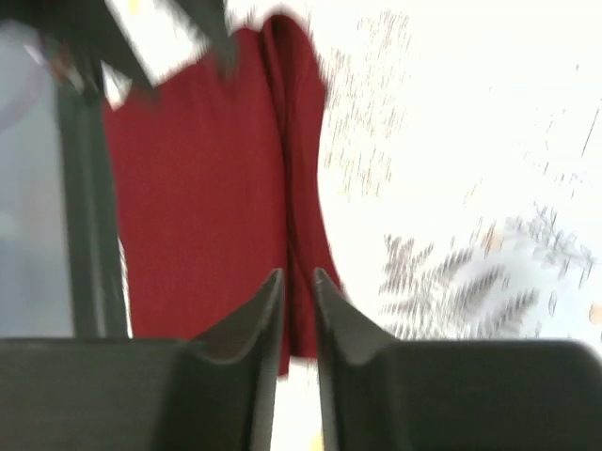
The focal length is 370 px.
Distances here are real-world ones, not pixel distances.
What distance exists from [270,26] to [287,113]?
0.062 meters

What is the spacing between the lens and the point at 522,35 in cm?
19.2

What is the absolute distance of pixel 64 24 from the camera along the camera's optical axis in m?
0.183

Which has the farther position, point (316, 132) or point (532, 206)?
point (316, 132)

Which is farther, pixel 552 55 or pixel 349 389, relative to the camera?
pixel 552 55

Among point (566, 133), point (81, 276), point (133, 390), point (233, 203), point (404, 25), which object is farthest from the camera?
point (81, 276)

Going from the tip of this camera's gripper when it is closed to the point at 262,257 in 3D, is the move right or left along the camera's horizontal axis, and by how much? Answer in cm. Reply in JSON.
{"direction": "left", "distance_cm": 2.7}

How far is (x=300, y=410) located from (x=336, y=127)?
0.669 ft

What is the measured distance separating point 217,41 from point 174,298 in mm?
213

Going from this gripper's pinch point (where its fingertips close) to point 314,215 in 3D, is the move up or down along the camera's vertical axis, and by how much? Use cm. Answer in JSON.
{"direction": "up", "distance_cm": 2.9}

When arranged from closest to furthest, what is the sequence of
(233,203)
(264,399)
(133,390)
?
(133,390) < (264,399) < (233,203)

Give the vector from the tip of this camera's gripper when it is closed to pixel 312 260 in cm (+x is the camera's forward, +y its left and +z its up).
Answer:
(10.6, -0.9, -0.2)

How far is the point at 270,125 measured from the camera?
26.6cm

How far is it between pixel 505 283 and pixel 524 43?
12.7cm

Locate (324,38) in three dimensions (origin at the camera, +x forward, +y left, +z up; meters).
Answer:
(0.259, -0.017, 0.135)

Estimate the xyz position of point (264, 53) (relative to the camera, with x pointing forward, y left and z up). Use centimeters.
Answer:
(26.3, 2.6, 12.7)

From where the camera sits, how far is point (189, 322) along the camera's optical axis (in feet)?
1.013

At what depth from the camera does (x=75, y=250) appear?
458mm

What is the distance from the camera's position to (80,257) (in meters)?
0.451

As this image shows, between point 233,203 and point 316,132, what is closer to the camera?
point 316,132

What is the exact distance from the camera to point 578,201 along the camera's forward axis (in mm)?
179

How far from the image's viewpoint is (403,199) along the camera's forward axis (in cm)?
22.7

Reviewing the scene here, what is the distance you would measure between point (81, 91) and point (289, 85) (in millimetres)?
329

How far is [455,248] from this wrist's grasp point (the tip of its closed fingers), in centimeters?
10.8

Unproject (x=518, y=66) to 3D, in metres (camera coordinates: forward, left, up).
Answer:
(0.193, -0.115, 0.086)

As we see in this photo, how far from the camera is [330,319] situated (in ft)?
0.306

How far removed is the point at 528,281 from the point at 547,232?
27 mm
